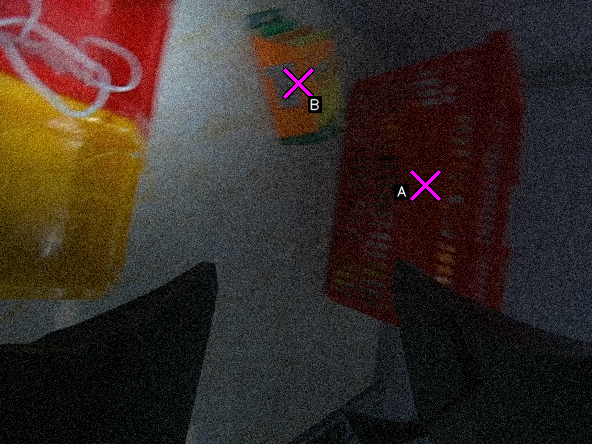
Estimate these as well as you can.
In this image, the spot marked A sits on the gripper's right.
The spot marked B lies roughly 32.7cm from the fingertips.
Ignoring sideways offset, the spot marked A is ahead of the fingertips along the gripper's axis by 29.2cm.
